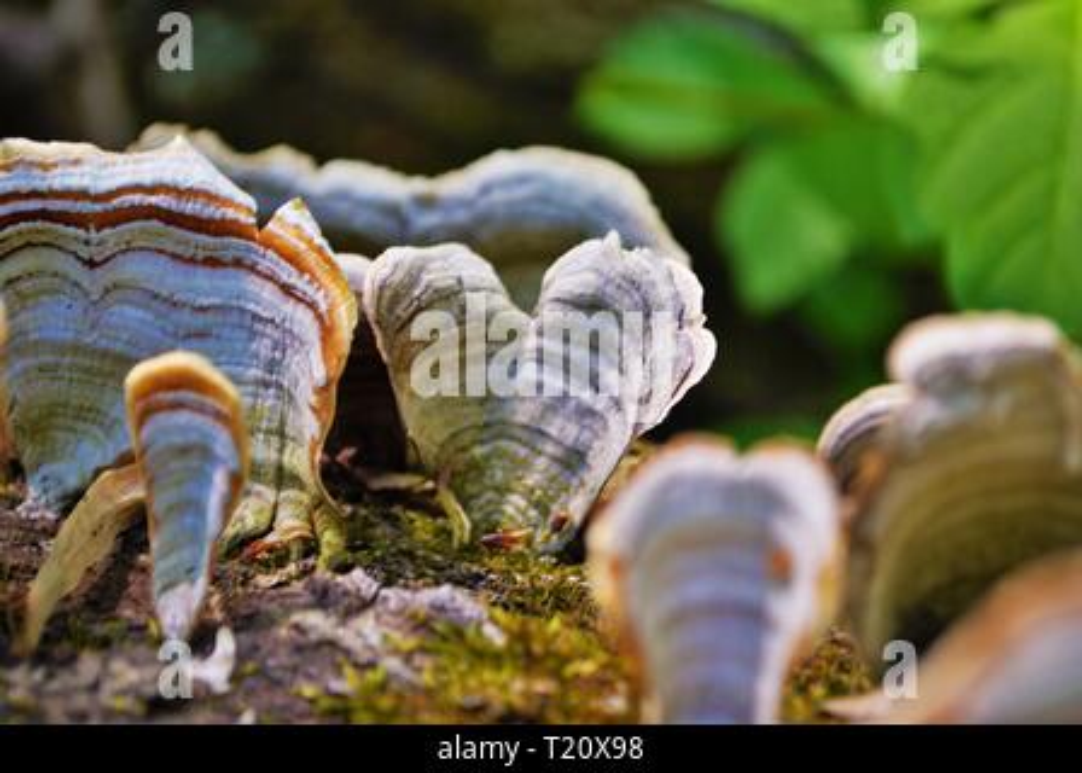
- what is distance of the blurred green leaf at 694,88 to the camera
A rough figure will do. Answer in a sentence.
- Relative to the camera, the blurred green leaf at 694,88 sits at a depth of 296 mm.
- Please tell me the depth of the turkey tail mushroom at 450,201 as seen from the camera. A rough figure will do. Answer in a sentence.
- From the lens, the turkey tail mushroom at 450,201 is about 207 mm away.
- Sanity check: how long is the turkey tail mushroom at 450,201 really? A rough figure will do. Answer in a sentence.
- The estimated length of the turkey tail mushroom at 450,201 is 52 mm.
